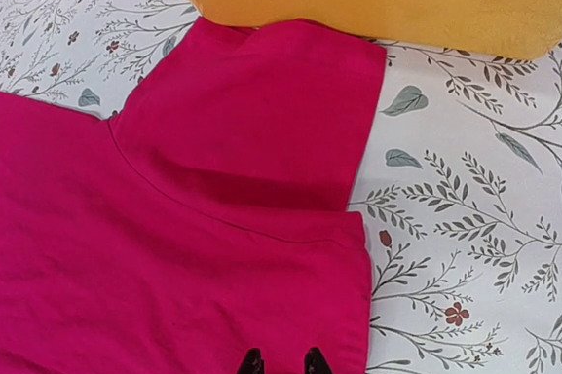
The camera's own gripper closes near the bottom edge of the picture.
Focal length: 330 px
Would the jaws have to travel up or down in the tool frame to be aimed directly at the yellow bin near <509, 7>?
up
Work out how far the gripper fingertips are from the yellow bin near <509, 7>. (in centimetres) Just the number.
19.6
